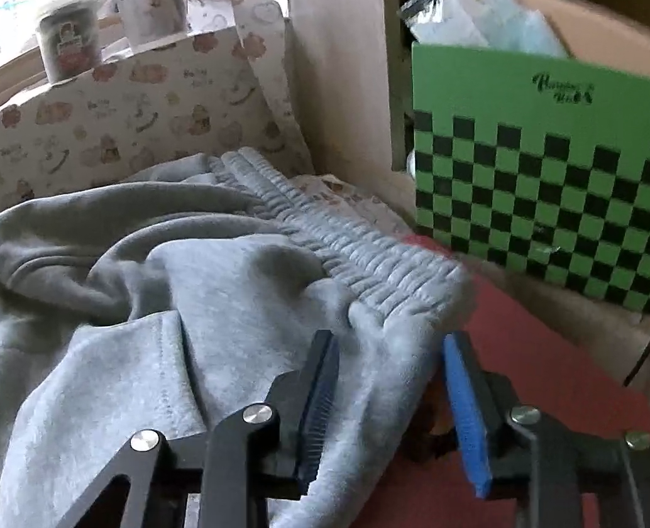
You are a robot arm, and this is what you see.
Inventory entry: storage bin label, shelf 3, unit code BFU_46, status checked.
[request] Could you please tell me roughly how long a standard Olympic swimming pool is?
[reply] 50 metres
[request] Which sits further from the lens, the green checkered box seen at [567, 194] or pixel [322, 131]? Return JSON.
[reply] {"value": "pixel [322, 131]"}
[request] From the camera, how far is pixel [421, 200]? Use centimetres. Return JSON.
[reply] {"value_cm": 23.4}
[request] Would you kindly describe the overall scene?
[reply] A two-fingered black gripper with blue pads is positioned near a bunched-up grey garment with a gathered waistband. Behind it are a green and black checkered box, fabric with a small printed pattern, and some containers near a bright window. A red surface shows beneath the garment on the right.
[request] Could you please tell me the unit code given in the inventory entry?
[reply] The unit code given is BFU_46.
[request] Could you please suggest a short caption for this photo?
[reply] Gripper reaching toward grey sweatpants
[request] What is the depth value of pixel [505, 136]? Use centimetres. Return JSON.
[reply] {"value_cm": 17.1}
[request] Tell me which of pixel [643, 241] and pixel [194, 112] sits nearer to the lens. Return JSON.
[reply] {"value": "pixel [643, 241]"}
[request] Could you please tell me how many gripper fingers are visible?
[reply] There are two gripper fingers visible.
